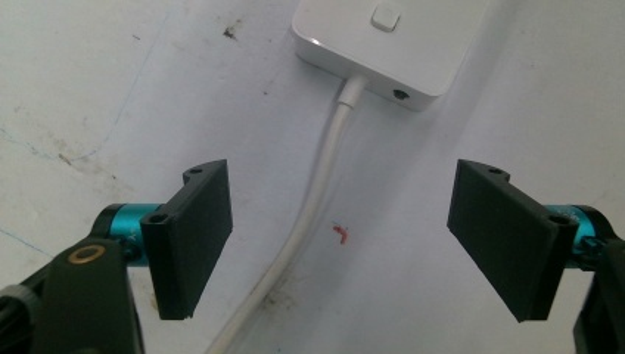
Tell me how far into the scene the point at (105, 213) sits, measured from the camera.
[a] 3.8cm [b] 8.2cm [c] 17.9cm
b
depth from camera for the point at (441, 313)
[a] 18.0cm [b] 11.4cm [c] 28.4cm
a
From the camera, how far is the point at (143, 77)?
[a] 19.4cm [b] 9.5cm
a
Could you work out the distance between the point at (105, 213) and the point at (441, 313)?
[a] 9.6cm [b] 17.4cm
b
